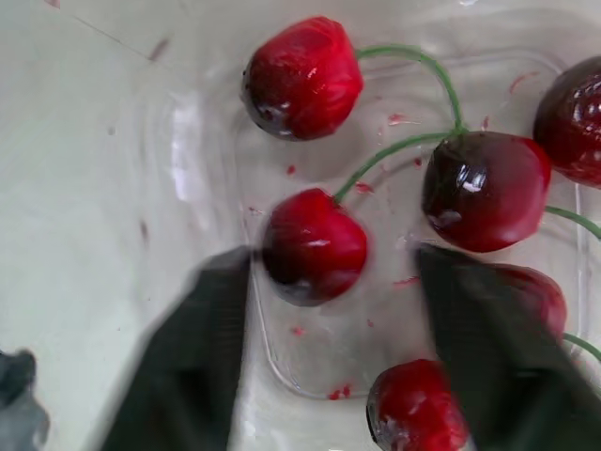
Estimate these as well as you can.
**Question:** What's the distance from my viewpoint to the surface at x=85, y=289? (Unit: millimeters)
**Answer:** Depth: 127 millimeters.

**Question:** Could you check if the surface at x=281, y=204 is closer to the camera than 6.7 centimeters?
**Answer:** Nope.

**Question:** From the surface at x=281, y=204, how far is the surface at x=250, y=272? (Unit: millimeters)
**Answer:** approx 21 millimeters

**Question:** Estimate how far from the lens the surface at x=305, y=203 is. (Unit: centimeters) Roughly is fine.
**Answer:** Roughly 10 centimeters.

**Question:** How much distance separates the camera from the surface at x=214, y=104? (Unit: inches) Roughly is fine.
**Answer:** It's about 4 inches away.

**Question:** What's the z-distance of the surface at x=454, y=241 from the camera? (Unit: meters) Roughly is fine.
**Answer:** Its depth is about 0.09 meters.

